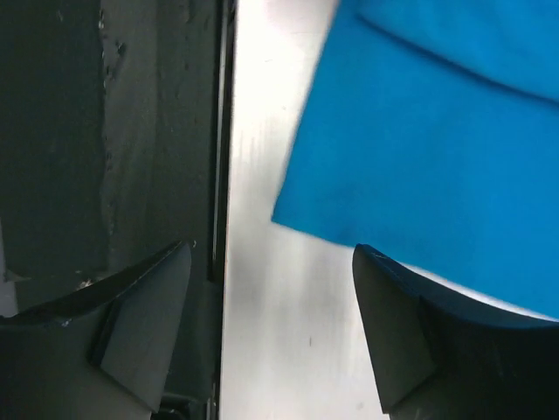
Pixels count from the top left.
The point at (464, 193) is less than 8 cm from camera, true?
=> No
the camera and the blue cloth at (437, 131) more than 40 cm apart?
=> No
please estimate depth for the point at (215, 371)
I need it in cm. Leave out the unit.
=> 22.5
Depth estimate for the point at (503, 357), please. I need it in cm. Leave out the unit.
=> 5.3
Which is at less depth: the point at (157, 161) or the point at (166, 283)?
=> point at (166, 283)
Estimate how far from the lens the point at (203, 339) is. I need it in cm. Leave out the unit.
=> 22.1
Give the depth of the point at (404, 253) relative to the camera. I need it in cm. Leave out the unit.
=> 19.5
